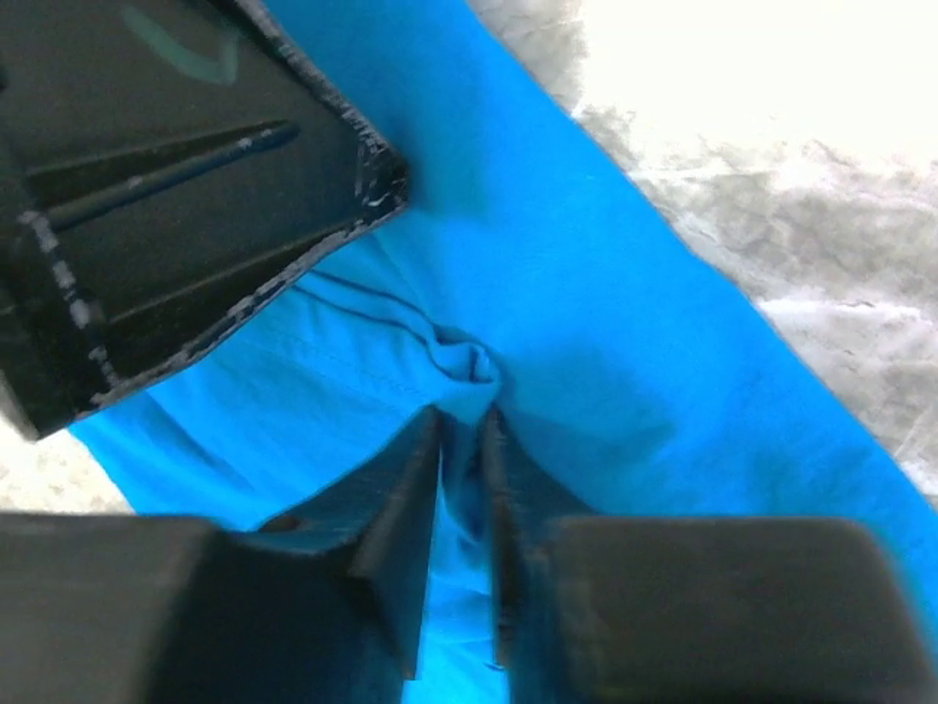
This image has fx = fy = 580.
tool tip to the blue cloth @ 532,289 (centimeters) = 4
